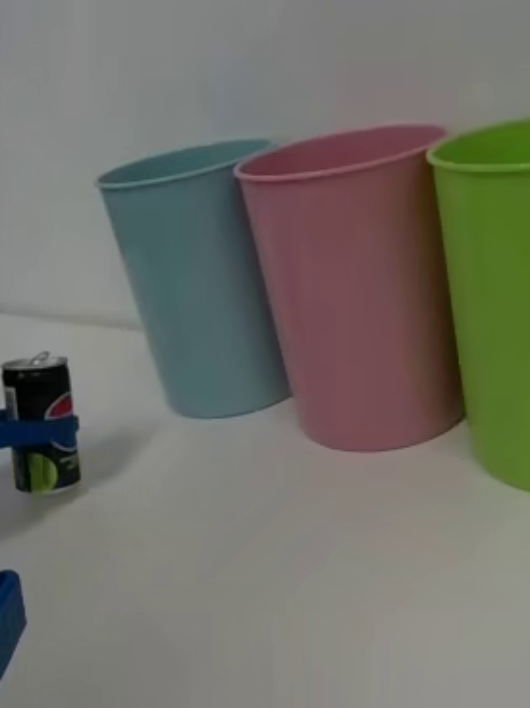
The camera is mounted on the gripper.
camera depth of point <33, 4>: 77.0 cm.
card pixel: No card in this image.
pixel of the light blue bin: <193, 278>
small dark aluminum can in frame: Yes.
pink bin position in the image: <351, 290>
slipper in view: No.
